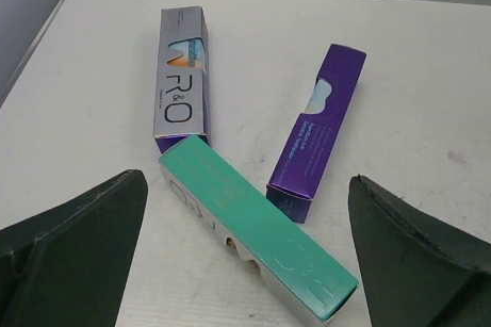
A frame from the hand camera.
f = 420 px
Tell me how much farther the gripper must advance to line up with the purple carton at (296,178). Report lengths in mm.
about 110 millimeters

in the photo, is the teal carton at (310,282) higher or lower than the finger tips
lower

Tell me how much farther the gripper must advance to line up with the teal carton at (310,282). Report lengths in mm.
about 25 millimeters

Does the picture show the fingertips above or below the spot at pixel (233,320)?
above

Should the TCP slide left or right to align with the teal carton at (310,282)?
right

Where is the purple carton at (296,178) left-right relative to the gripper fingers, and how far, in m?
0.034 meters right

